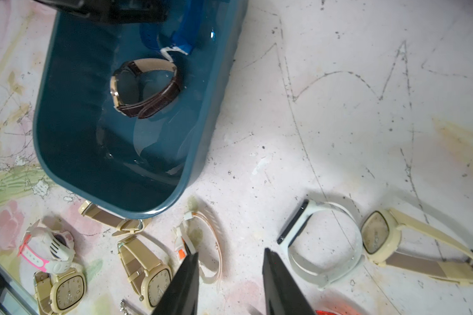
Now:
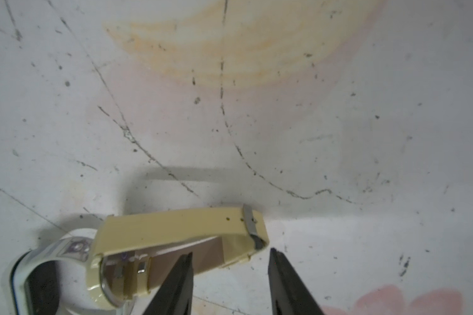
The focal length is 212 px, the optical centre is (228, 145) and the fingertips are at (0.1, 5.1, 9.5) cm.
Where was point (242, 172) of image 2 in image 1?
[471, 230]
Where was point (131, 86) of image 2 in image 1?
[427, 148]
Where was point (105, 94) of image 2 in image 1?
[409, 145]
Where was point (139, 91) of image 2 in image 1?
[430, 153]
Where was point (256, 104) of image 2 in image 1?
out of view
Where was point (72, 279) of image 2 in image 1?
[306, 230]
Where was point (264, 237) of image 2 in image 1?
out of view
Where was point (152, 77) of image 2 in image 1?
[444, 151]
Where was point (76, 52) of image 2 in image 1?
[406, 119]
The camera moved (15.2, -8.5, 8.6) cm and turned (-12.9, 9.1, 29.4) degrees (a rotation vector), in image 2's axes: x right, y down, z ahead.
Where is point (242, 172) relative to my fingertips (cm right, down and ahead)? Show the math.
Match in image 1: (471, 230)
Lens distortion: small
With the camera's turn undone = (471, 230) rotated by (12.9, -9.1, -29.4) degrees = (403, 71)
Disparity in x = 403 - 242 = 161 px
Pixels from centre = 403 - 228 = 175 px
Depth = (focal length · move right - pixels from centre · move ahead) / disparity = (212 · 15.2 - 175 · 8.6) / 161 = (3222.4 - 1505) / 161 = 1717.4 / 161 = 10.7 cm
Right of the camera = (x - centre x) · depth / focal length = (242 - 228) · 10.7 / 212 = 0.7 cm
Down from the camera = (y - centre y) · depth / focal length = (172 - 145) · 10.7 / 212 = 1.4 cm
Offset = (right, down, depth) - fingertips = (0.7, 1.4, 10.7) - (0.1, 5.1, 9.5) = (0.6, -3.7, 1.2) cm
Between the fingers? no
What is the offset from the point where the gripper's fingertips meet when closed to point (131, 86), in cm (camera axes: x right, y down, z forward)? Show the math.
Match in image 1: (427, 148)
Lens distortion: small
With the camera's turn undone = (427, 148) rotated by (12.9, -9.1, -29.4) degrees = (350, 18)
Disparity in x = 350 - 131 = 219 px
Pixels from centre = 350 - 228 = 122 px
Depth = (focal length · move right - pixels from centre · move ahead) / disparity = (212 · 15.2 - 122 · 8.6) / 219 = (3222.4 - 1049.2) / 219 = 2173.2 / 219 = 9.9 cm
Right of the camera ≈ -4.6 cm
Down from the camera ≈ -2.6 cm
Offset = (right, down, depth) - fingertips = (-4.6, -2.6, 9.9) - (0.1, 5.1, 9.5) = (-4.7, -7.7, 0.4) cm
Between the fingers? no
